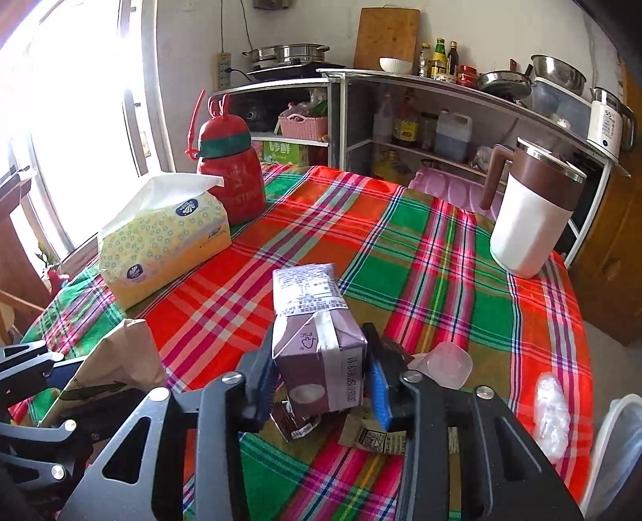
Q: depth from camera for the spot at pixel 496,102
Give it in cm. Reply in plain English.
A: From the lens, the spot at pixel 496,102 is about 47.7 cm away.
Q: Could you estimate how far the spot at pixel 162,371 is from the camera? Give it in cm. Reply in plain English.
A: The spot at pixel 162,371 has a depth from the camera of 9.8 cm.
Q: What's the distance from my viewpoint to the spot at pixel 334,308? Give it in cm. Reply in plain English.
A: The spot at pixel 334,308 is at a depth of 10.4 cm.
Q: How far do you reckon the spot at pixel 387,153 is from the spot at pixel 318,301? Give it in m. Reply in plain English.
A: The spot at pixel 318,301 lies at a distance from the spot at pixel 387,153 of about 1.187 m.
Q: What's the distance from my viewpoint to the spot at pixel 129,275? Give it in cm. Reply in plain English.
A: The distance between the lens and the spot at pixel 129,275 is 16.2 cm.
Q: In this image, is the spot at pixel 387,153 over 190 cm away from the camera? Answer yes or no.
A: no
